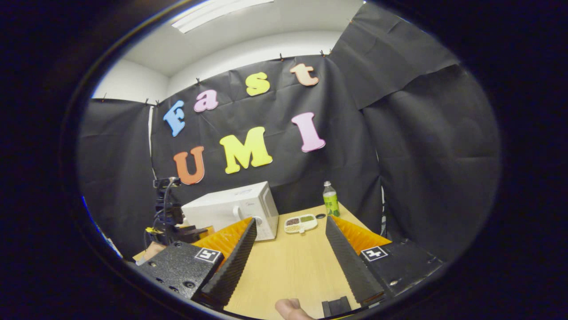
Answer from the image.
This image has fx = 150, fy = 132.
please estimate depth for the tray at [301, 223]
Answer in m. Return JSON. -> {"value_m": 0.629}
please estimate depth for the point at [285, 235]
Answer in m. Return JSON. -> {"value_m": 0.555}
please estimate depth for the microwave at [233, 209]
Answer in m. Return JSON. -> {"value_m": 0.521}
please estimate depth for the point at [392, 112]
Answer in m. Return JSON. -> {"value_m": 0.560}
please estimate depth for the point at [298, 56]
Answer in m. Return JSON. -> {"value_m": 0.925}
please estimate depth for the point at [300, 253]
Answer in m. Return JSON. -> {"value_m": 0.399}
